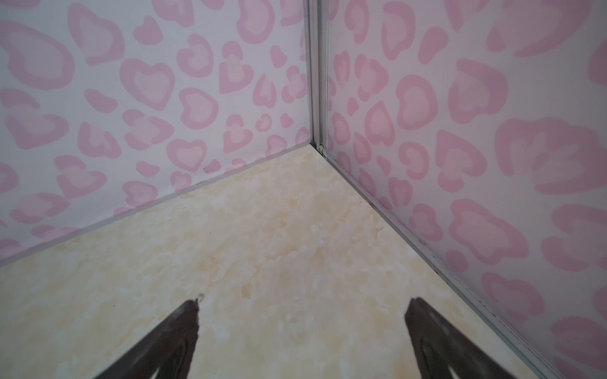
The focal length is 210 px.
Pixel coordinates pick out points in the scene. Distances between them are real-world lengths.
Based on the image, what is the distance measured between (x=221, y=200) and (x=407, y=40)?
15.13 inches

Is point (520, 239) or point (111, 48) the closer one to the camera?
point (520, 239)

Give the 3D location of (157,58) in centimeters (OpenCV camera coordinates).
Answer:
(-22.5, -19.3, 33.2)

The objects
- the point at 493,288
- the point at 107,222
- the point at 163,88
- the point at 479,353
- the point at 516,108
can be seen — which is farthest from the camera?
the point at 107,222

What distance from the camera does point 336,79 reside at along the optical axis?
1.407ft

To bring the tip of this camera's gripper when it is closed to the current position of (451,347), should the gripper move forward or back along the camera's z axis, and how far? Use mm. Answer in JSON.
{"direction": "back", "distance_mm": 28}

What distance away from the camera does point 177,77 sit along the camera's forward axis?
14.01 inches

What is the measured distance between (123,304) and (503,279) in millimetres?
515

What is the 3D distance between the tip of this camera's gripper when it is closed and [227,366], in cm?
21.8

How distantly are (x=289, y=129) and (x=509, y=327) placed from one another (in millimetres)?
497

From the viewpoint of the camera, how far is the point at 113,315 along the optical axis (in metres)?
0.29

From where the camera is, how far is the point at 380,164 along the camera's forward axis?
0.40 meters

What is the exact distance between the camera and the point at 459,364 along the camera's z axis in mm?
63

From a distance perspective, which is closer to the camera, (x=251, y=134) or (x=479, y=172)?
(x=479, y=172)

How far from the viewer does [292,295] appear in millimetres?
287

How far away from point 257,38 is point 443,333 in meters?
0.45

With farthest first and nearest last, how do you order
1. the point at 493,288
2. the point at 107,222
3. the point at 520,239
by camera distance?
the point at 107,222, the point at 493,288, the point at 520,239

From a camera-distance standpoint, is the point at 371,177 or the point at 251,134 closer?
the point at 371,177

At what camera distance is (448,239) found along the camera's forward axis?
12.94 inches

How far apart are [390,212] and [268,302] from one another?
0.931 ft

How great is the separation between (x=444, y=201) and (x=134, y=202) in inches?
22.43

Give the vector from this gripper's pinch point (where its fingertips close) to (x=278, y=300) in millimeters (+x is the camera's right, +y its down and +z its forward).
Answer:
(-30, 88, 190)

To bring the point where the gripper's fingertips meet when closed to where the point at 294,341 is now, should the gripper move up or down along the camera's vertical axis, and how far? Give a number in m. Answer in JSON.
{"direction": "down", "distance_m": 0.118}

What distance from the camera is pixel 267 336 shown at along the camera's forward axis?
0.26m

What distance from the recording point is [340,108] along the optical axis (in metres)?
0.45

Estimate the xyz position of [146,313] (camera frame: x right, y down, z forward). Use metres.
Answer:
(-0.209, 0.156, 0.286)

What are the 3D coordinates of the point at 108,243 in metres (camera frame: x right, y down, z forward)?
(-0.334, 0.086, 0.368)
